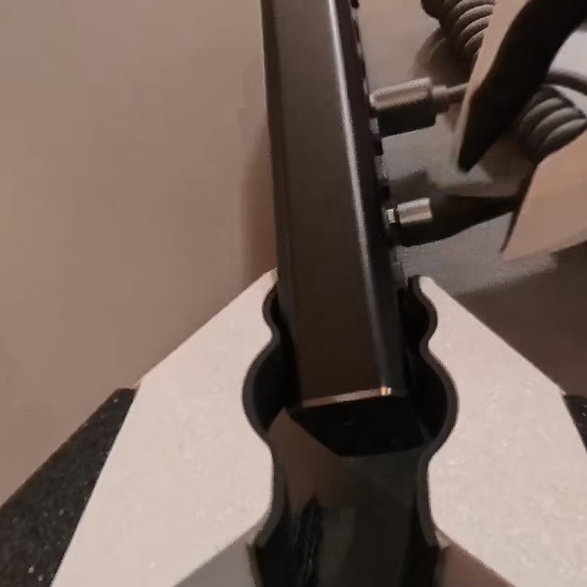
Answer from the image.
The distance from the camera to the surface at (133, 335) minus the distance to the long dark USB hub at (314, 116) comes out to 5.7 centimeters.
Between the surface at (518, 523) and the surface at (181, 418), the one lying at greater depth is the surface at (181, 418).
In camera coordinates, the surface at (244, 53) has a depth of 23.0 centimeters.
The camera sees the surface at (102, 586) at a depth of 6.5 centimeters.
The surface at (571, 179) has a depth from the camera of 10.0 centimeters.
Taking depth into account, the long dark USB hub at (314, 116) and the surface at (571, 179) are 5.9 centimeters apart.
